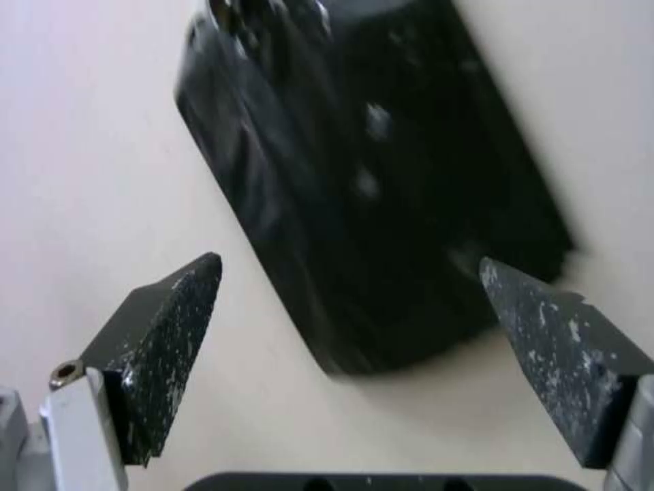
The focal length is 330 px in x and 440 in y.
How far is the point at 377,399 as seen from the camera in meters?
0.468

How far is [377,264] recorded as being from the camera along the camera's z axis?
32.5 centimetres

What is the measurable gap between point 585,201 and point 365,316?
0.706 ft

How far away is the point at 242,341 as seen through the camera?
53.1cm

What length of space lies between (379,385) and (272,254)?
0.204 meters

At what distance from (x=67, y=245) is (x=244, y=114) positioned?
524 mm

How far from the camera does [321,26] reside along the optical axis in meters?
0.265

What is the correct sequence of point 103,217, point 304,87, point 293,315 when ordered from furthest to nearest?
point 103,217
point 293,315
point 304,87

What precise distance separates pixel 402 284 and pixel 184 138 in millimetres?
308

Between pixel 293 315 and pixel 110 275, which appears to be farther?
pixel 110 275

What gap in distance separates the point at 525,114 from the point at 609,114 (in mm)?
59

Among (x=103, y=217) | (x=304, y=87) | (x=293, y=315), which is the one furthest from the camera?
(x=103, y=217)

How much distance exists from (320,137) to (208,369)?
1.415ft

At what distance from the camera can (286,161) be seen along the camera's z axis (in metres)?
0.324

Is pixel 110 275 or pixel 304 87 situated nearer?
pixel 304 87

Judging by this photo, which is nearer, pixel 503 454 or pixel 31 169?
pixel 503 454

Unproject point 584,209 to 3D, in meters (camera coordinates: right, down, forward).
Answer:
(0.227, -0.024, 0.292)

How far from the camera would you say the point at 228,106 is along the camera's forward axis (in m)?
0.330

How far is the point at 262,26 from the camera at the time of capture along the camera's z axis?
0.284 metres

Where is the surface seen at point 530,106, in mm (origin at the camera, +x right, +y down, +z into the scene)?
(172, -89, 281)

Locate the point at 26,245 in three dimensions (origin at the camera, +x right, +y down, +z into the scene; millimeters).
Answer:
(-627, -1, 688)

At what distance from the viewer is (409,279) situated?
1.038 ft

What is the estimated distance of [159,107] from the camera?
427mm
